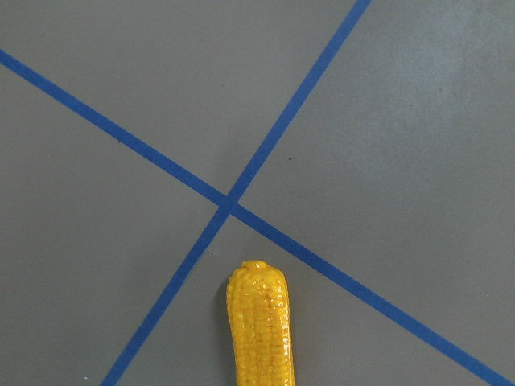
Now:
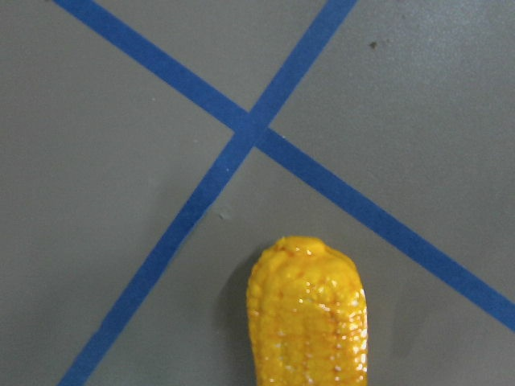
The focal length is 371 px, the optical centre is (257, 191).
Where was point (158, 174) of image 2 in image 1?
[177, 231]
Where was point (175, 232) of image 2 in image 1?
[187, 263]
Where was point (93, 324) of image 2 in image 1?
[138, 322]
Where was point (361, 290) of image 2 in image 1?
[283, 285]
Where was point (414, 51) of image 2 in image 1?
[311, 160]
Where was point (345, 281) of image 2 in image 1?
[273, 279]
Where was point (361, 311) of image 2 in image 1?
[283, 295]
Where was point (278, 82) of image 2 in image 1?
[242, 179]
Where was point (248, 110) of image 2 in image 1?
[226, 194]
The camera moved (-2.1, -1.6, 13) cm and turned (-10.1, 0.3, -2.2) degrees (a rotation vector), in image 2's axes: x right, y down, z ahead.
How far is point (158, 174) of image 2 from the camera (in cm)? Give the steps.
Same point in image 1: (177, 231)
Lens distortion: small
With the camera's turn undone = (177, 231) rotated by (10.1, -0.3, 2.2) degrees = (175, 162)
Shift in x = 175 - 158 = 17 px
Pixels from centre = 175 - 257 = -82 px
Depth = (focal length * move right - pixels from centre * move ahead) / shift = (371 * (-2.1) - (-82) * 13) / 17 = (-779.1 - (-1066)) / 17 = 286.9 / 17 = 16.9 cm
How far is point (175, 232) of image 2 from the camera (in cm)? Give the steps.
Same point in image 1: (187, 263)
Lens distortion: small
With the camera's turn undone = (187, 263) rotated by (10.1, -0.3, 2.2) degrees = (185, 194)
Shift in y = 194 - 232 = -38 px
Pixels from centre = 194 - 191 = 3 px
Depth = (focal length * move down - pixels from centre * move ahead) / shift = (371 * (-1.6) - 3 * 13) / (-38) = (-593.6 - 39) / (-38) = -632.6 / (-38) = 16.6 cm
